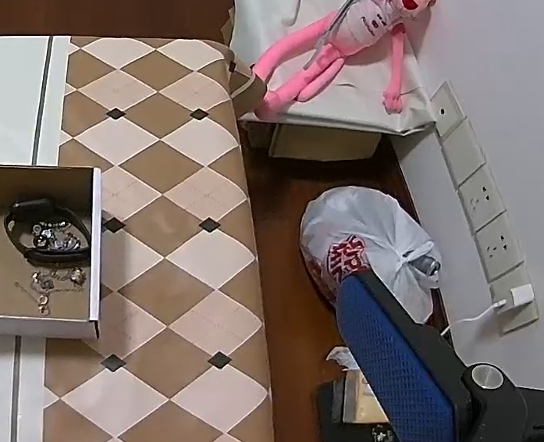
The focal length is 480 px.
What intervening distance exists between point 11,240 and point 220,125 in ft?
0.762

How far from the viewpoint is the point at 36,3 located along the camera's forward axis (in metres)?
1.051

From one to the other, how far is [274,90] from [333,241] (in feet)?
0.906

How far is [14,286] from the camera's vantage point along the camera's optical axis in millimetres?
349

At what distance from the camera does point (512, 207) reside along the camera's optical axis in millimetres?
710

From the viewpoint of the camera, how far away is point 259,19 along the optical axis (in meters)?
0.919

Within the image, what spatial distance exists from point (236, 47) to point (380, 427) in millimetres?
797

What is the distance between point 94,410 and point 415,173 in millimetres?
783

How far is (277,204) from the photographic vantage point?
0.966 meters

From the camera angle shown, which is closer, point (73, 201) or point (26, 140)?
point (73, 201)

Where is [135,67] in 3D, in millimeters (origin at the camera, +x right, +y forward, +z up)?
(-143, 479, 163)

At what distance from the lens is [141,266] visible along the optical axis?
0.392m

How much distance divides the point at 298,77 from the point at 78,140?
51.9cm

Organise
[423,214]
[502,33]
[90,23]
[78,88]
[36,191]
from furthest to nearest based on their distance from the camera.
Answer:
[90,23] > [423,214] > [502,33] > [78,88] > [36,191]

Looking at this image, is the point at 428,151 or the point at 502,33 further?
the point at 428,151

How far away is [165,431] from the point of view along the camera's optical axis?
13.52 inches

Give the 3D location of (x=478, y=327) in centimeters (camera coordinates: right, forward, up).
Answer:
(37.8, 79.9, -19.9)

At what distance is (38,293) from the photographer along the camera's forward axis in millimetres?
355

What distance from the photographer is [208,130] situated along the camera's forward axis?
46.8 centimetres

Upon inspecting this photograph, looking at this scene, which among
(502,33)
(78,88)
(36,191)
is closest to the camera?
(36,191)

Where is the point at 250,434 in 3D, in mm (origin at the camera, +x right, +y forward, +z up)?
(-8, 360, -170)

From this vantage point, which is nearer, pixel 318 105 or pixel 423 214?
pixel 318 105

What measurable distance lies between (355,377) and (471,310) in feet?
0.777
